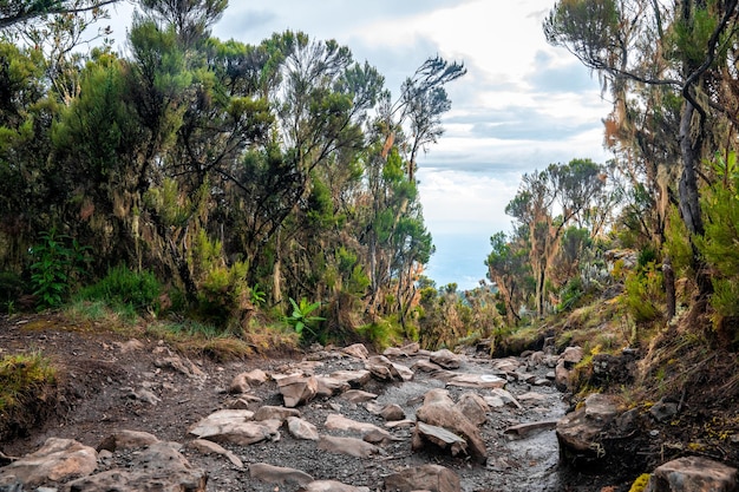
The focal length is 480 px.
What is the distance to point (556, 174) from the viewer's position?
21.4 meters

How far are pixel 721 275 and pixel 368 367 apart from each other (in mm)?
4934

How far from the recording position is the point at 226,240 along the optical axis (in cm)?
1085

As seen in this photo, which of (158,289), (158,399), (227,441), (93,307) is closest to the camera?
(227,441)

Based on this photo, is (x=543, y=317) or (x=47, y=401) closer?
(x=47, y=401)

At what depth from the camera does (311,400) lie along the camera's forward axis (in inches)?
226

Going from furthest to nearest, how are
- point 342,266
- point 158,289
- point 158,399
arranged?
point 342,266 > point 158,289 > point 158,399

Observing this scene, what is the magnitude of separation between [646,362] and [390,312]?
1175 centimetres

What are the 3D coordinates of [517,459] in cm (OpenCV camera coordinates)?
(134, 193, 436)

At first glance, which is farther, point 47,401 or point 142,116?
point 142,116

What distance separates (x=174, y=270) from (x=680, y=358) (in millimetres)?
7561

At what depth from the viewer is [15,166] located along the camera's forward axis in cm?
766

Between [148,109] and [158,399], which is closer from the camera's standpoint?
[158,399]

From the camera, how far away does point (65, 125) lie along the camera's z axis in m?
7.59

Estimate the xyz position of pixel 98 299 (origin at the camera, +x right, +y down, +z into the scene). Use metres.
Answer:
(-4.12, 0.81, 7.32)

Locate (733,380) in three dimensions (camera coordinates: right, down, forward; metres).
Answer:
(2.44, 0.90, 3.23)

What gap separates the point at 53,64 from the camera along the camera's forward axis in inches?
406

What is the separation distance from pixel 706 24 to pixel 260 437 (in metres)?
5.39

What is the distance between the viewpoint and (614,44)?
19.2 ft

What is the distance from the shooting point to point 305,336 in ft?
34.4

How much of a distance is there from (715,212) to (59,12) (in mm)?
6135

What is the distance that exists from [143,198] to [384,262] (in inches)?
361

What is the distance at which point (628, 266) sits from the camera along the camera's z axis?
1059cm
